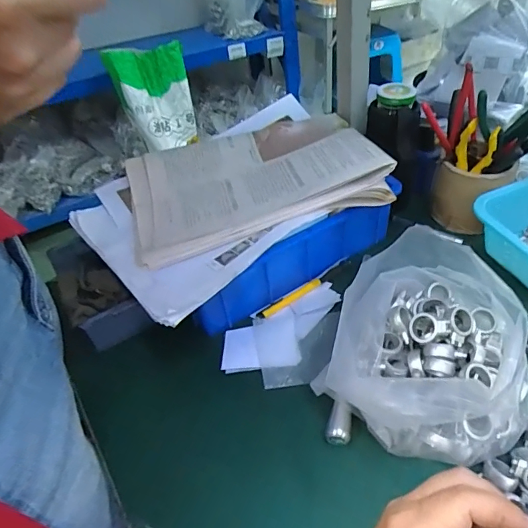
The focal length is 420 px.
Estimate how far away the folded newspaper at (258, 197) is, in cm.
49.1
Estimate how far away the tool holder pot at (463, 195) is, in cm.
57.3
